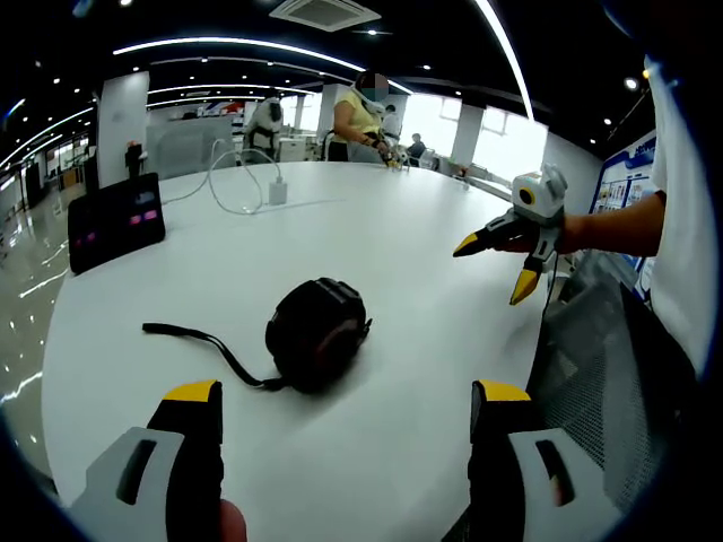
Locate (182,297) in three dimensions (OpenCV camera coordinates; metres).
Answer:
(-0.227, 0.032, 0.254)

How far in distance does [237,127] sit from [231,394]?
6616 mm

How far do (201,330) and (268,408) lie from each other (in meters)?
0.121

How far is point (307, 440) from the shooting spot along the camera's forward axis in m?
0.156

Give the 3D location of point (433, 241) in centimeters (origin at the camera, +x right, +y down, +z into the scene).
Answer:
(18.1, -7.4, 53.0)

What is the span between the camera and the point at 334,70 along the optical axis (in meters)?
4.189

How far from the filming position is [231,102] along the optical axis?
4.660 meters

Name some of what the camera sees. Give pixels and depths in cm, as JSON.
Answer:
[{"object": "tape measure", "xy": [318, 332], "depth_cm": 15.8}]

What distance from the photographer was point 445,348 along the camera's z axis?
10.33 inches

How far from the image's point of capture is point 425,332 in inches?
11.05

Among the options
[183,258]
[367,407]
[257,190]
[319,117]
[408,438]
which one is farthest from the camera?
[319,117]

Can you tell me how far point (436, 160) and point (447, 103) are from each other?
1.879m

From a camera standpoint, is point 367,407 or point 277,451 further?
point 367,407

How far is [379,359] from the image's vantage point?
238 millimetres

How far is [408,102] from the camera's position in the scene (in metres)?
5.151

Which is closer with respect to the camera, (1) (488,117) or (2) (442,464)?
(2) (442,464)

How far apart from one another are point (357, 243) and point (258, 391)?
1.075ft

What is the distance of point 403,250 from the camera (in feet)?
1.522
